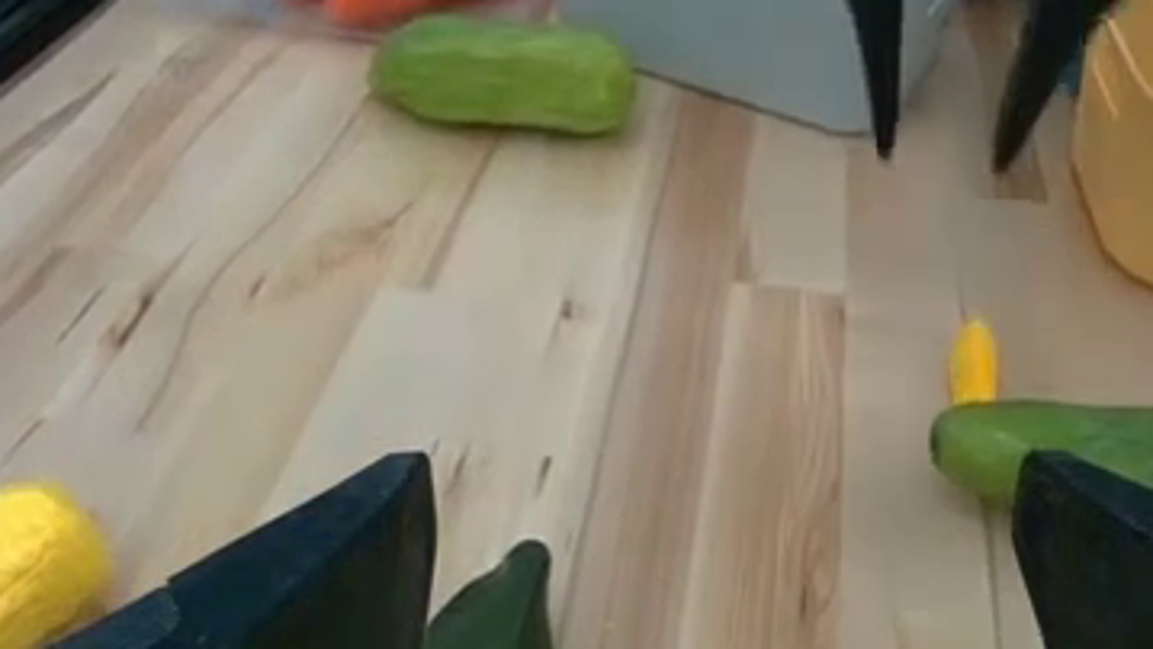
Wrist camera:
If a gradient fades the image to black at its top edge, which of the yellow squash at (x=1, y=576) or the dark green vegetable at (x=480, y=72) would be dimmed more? the dark green vegetable
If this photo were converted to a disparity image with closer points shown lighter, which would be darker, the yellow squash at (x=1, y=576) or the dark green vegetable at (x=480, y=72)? the dark green vegetable
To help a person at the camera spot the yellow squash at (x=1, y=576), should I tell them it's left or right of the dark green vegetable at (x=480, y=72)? left
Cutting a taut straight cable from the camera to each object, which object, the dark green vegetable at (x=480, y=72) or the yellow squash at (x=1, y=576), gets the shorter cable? the yellow squash
